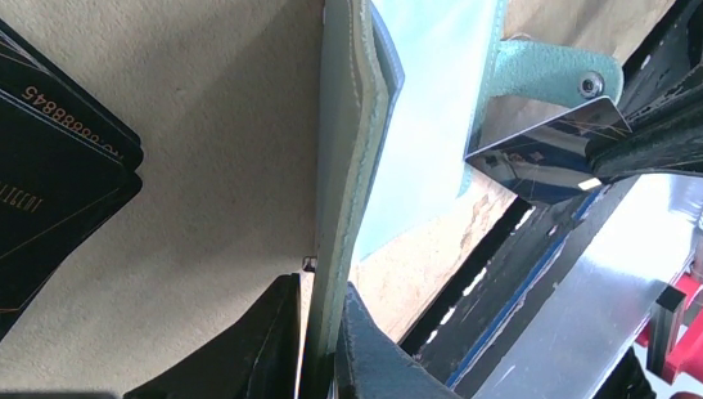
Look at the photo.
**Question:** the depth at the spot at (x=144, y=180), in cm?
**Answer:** Around 13.2 centimetres.

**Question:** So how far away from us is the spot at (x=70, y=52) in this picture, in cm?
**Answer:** Around 10.7 centimetres.

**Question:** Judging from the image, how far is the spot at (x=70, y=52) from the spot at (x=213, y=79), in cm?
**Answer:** Around 3.3 centimetres.

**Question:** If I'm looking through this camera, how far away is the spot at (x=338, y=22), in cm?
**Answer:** Around 12.8 centimetres.

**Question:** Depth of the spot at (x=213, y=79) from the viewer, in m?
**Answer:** Around 0.132 metres.

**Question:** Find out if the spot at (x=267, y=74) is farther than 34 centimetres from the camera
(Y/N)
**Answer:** N.

